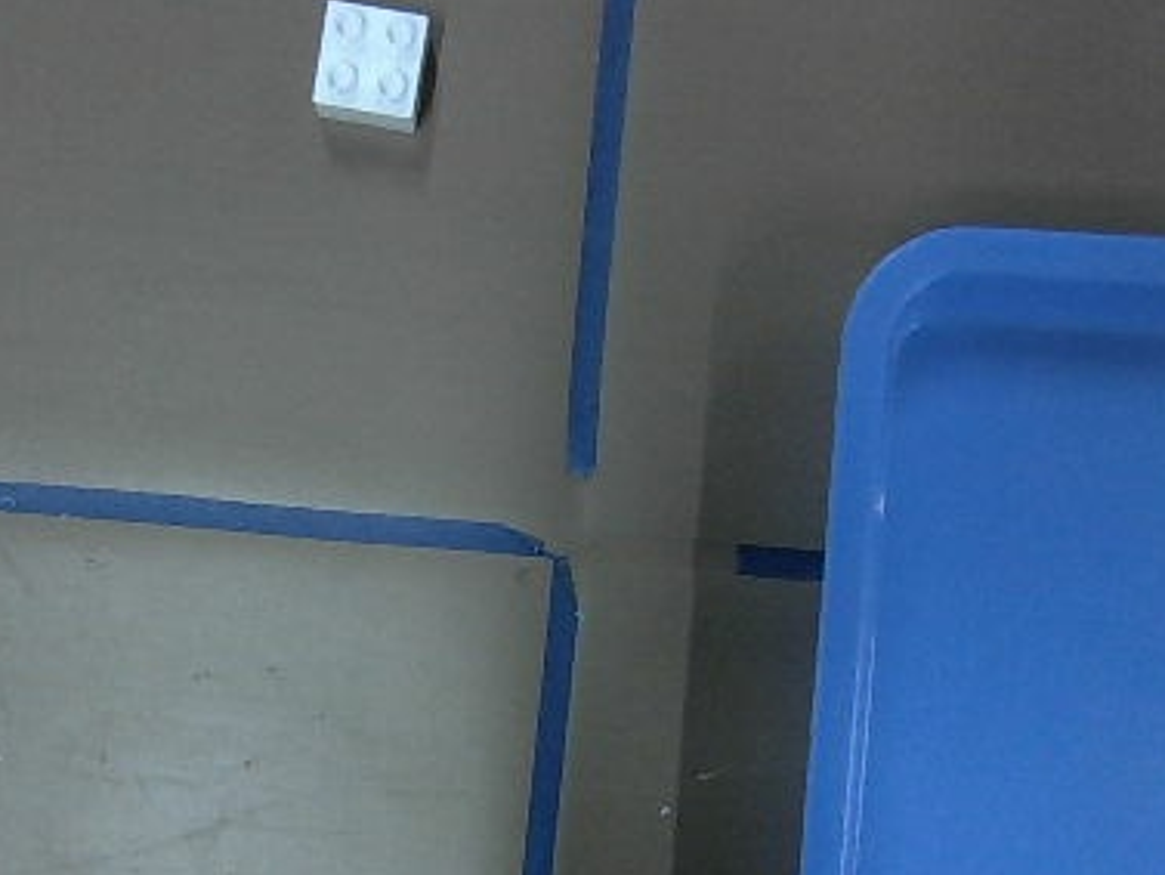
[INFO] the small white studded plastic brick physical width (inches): 1.2
